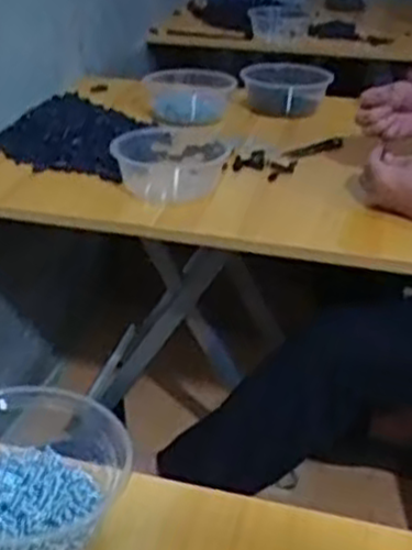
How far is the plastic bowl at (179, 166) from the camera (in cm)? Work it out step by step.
Opposite edges: (109, 148), (234, 148)
Physical size ≈ 16.3 cm
Size in pixels = 234 - 109 = 125 px
Focal length ≈ 830 px
Depth = focal length × physical size / size in pixels = 830 × 16.3 / 125 = 108.2 cm
